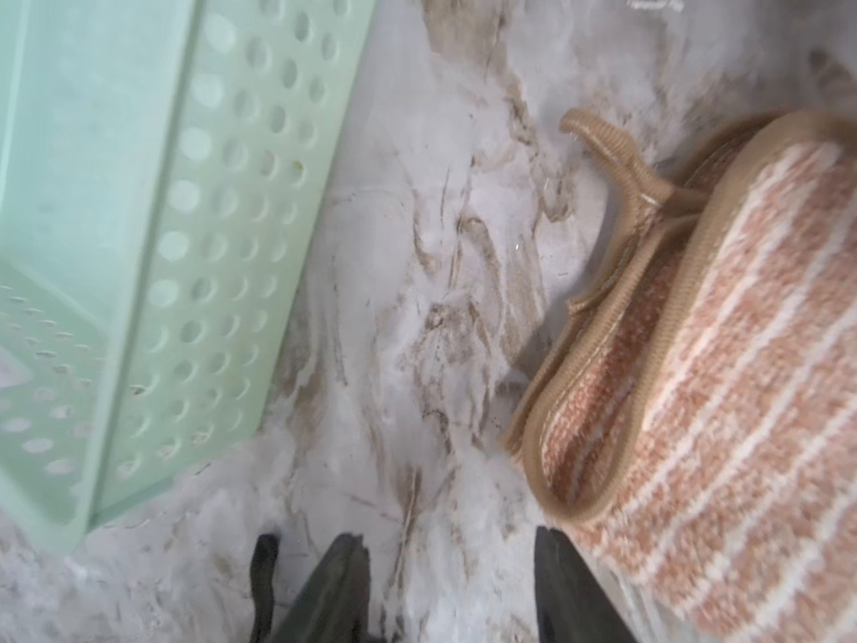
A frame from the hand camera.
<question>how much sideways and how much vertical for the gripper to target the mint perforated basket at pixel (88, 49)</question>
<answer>I'd say 185 mm to the left and 88 mm up.</answer>
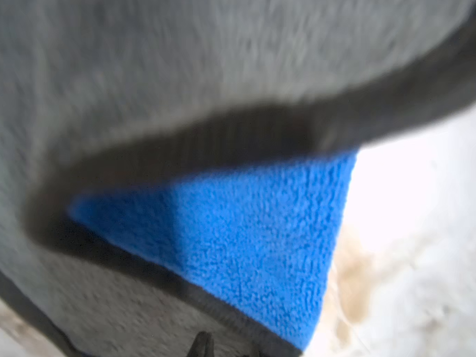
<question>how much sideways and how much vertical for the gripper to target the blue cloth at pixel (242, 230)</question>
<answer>I'd say 3 mm to the right and 46 mm up.</answer>
